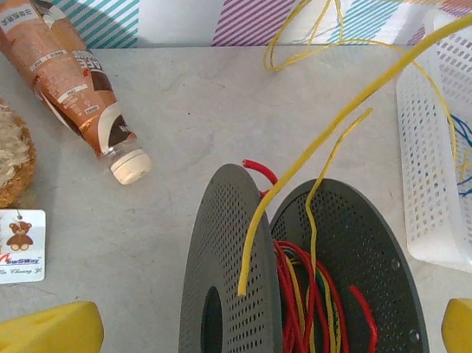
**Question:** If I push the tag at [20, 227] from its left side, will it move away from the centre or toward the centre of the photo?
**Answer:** toward the centre

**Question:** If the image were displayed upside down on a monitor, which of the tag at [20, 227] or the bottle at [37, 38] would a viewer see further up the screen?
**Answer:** the tag

